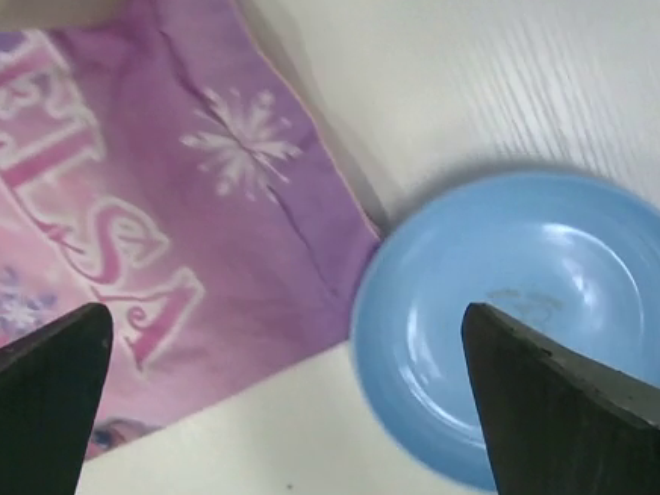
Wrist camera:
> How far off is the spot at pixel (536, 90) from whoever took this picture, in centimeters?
Somewhere near 32.7 centimeters.
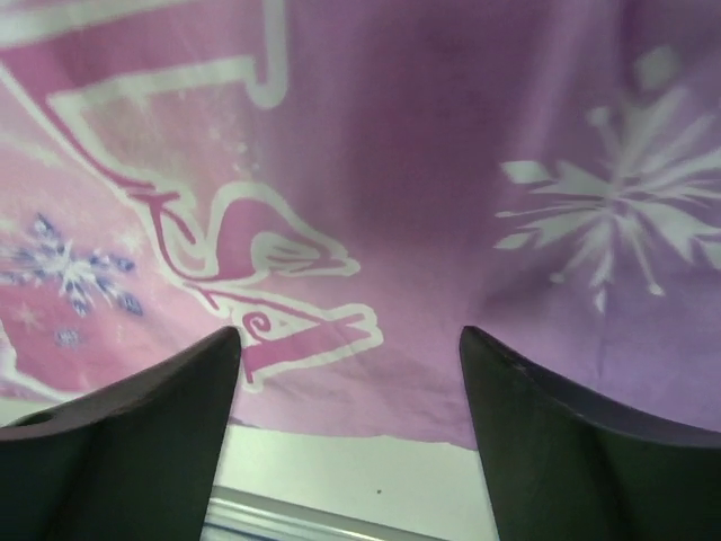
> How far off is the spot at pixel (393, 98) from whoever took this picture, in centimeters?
Somewhere near 10.4 centimeters.
